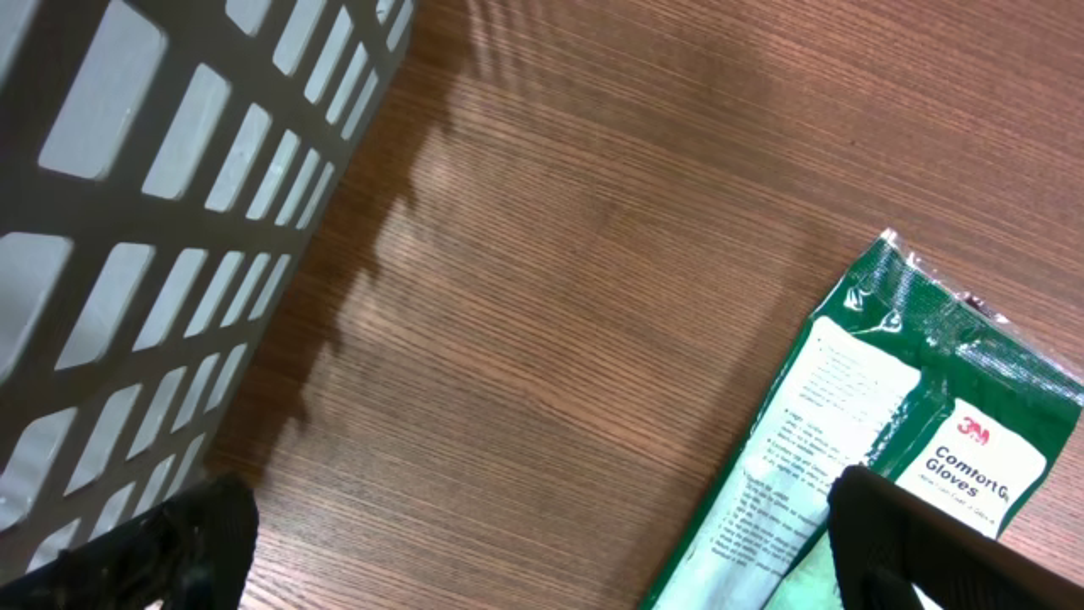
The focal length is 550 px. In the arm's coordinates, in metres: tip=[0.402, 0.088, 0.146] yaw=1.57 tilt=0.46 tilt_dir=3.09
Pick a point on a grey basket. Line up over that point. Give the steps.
Grey basket: at (190, 107)
Going straight down, the gripper lands at: (531, 381)
Error right in the picture ≈ -0.066 m
Error up in the picture ≈ 0.071 m
Picture right, in the arm's axes = (cos(yaw), sin(yaw)) = (cos(1.57), sin(1.57)) = (0.001, 1.000)
Picture up, in the arm's axes = (-sin(yaw), cos(yaw)) = (-1.000, 0.001)
Move = error right × picture right + error up × picture up = -0.066 × (0.001, 1.000) + 0.071 × (-1.000, 0.001) = (-0.071, -0.066) m
Target = tip + move = (0.402, 0.088) + (-0.071, -0.066) = (0.331, 0.022) m
Length of the move = √((-0.071)² + (-0.066)²) = 0.097 m
Lined up before moving (within 0.02 m)? 0.097 ≥ 0.02, so no
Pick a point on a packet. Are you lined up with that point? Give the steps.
Packet: at (917, 395)
Going straight down, the gripper lands at: (531, 381)
Error right in the picture ≈ 0.172 m
Error up in the picture ≈ -0.003 m
Picture right, in the arm's axes = (cos(yaw), sin(yaw)) = (cos(1.57), sin(1.57)) = (0.001, 1.000)
Picture up, in the arm's axes = (-sin(yaw), cos(yaw)) = (-1.000, 0.001)
Move = error right × picture right + error up × picture up = 0.172 × (0.001, 1.000) + (-0.003) × (-1.000, 0.001) = (0.003, 0.172) m
Target = tip + move = (0.402, 0.088) + (0.003, 0.172) = (0.405, 0.260) m
Length of the move = √(0.003² + 0.172²) = 0.172 m
Lined up (within 0.02 m)? 0.172 ≥ 0.02, so no
